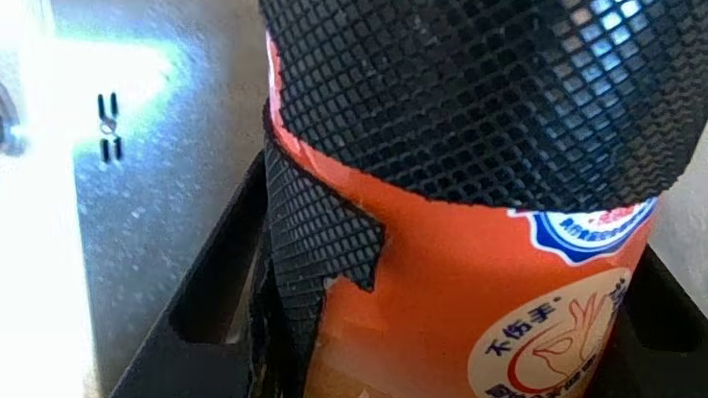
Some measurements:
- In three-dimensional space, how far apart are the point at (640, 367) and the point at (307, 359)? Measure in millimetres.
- 46 millimeters
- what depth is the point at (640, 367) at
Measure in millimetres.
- 84 millimeters, roughly.
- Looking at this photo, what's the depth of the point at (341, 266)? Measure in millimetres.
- Somewhere near 78 millimeters.
